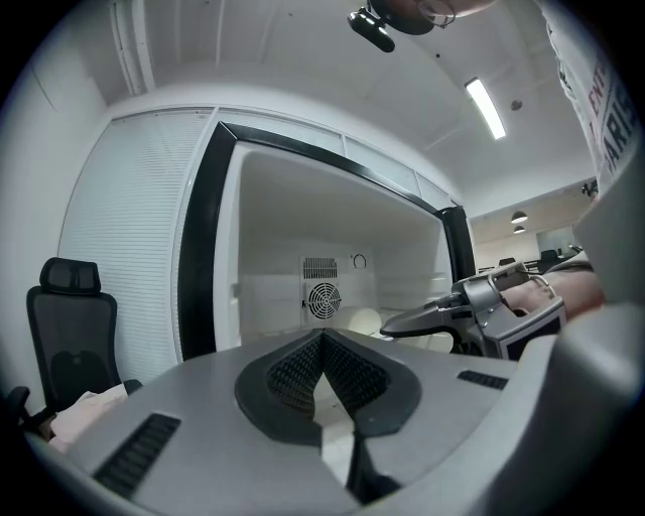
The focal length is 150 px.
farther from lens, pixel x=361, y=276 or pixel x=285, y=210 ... pixel x=361, y=276
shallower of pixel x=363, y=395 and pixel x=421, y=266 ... pixel x=363, y=395
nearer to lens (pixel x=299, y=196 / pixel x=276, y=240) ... pixel x=299, y=196
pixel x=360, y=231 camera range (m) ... 0.285
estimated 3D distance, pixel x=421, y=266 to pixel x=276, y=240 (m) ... 0.314
